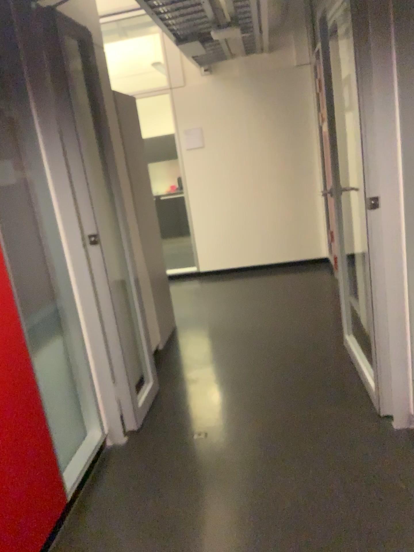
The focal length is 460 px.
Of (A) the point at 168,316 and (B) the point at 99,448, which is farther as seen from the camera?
(A) the point at 168,316

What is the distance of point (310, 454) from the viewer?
208 centimetres

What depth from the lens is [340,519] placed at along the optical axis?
171 centimetres

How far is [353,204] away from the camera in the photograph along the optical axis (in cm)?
307

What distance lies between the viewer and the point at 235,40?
12.1ft

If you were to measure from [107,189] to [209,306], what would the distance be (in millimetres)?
2096

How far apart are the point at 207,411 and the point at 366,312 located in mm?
1019

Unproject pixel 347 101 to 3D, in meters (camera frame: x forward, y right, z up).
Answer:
(2.81, 0.86, 1.02)

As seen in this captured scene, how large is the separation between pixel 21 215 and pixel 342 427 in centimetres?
178

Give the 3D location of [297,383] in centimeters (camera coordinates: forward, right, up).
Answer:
(272, 54, -67)

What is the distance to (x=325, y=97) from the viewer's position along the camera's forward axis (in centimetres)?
283

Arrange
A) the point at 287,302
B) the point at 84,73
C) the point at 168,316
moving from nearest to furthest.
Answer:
the point at 84,73 < the point at 168,316 < the point at 287,302

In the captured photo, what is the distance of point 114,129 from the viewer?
2.87 meters

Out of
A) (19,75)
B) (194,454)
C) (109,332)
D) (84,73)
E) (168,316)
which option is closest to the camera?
(19,75)

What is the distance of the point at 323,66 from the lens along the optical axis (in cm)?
276

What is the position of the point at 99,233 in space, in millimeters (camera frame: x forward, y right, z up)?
(2416, -557, 193)

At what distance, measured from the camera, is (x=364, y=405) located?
2.40 meters

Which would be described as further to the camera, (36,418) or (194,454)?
(194,454)

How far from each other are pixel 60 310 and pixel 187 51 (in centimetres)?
259

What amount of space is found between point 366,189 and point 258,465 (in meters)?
1.30

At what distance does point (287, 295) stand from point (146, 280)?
5.08 ft

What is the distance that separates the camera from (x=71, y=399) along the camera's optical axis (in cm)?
225

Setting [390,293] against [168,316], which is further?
[168,316]
